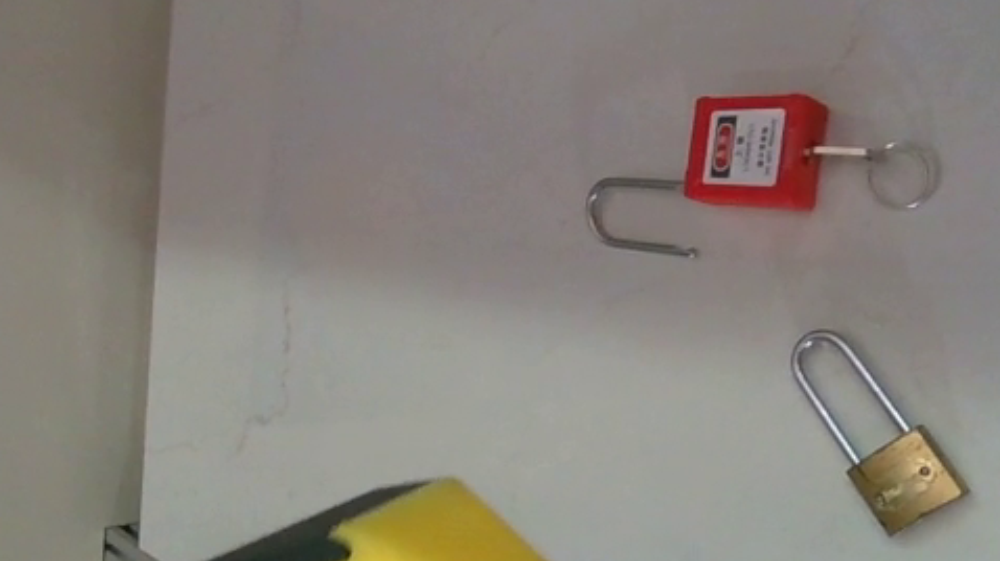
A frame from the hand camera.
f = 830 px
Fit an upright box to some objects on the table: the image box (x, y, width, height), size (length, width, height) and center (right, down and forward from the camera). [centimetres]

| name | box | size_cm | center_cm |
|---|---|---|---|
| red padlock | [586, 94, 351, 163] | [10.6, 5.3, 2.1] | [9.5, -4.2, 30.0] |

